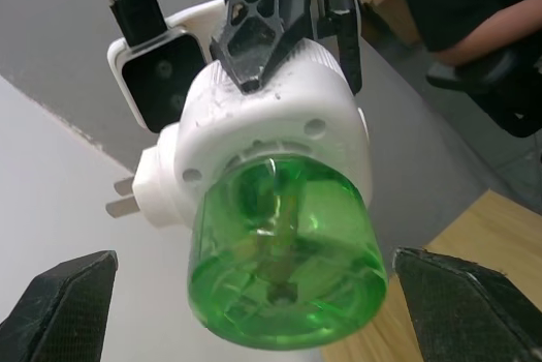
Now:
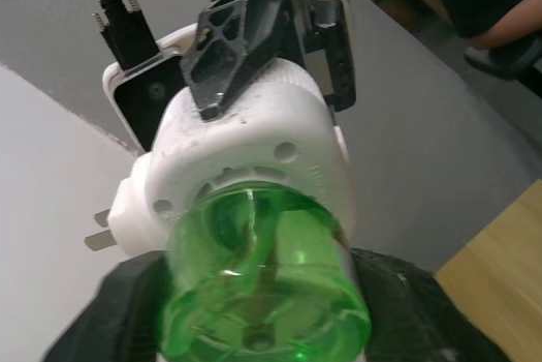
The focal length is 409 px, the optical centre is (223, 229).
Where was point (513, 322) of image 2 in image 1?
hidden
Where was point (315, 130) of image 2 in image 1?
moved
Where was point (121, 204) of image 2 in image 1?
moved
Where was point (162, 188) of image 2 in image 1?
moved
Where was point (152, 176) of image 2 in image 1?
moved
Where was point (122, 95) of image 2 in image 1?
moved
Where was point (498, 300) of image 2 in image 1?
hidden
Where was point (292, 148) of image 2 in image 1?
moved
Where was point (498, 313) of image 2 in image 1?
hidden
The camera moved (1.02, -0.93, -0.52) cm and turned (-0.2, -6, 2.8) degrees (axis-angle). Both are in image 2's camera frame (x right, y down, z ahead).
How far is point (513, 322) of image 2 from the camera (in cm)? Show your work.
Match in image 1: hidden, so can't triangulate
Estimated depth: about 39.8 cm
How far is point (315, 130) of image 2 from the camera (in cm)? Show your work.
Match in image 1: it moved, so can't triangulate
Estimated depth: about 9.5 cm
